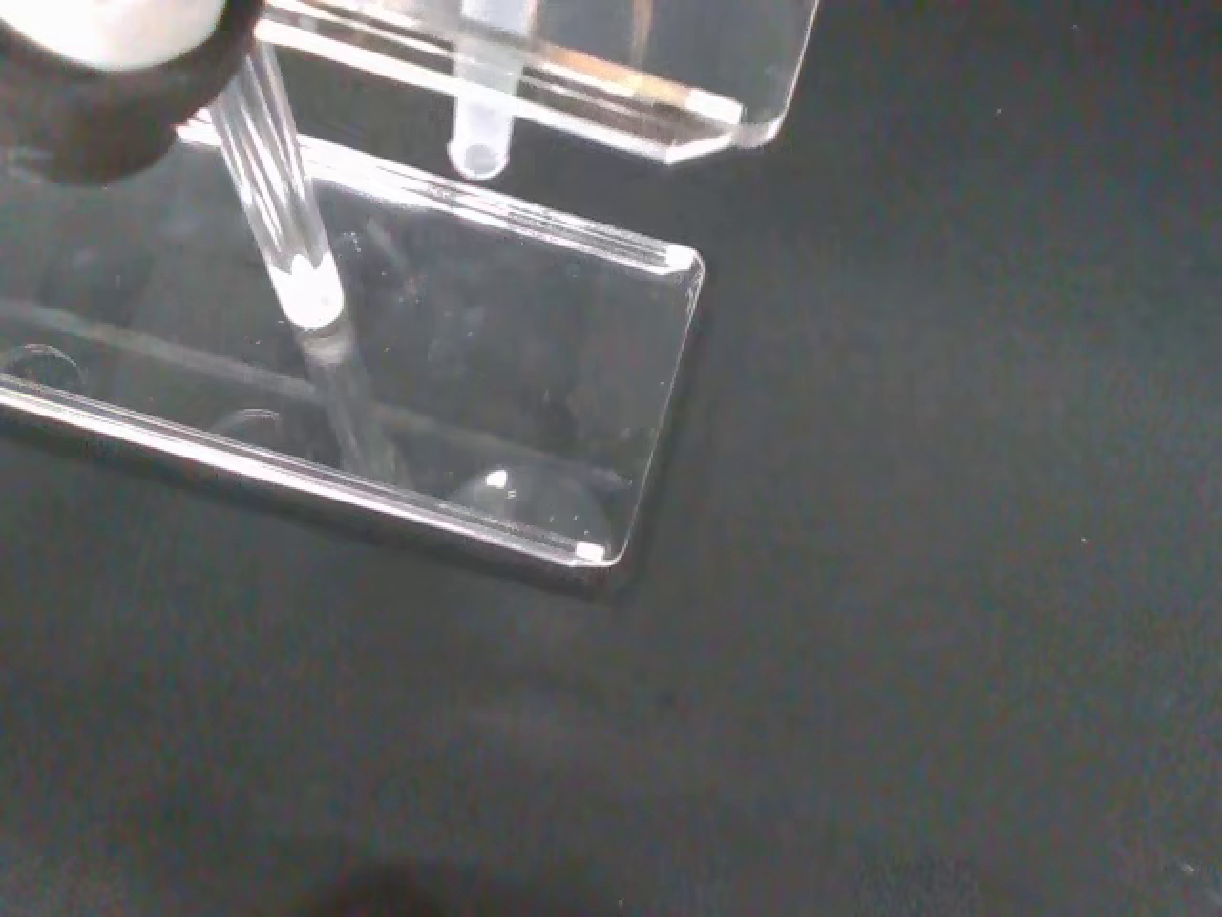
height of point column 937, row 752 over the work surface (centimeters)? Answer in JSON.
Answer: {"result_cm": 0.0}
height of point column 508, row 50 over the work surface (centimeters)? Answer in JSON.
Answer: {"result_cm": 17.3}
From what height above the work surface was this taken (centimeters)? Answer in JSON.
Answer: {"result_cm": 29.4}
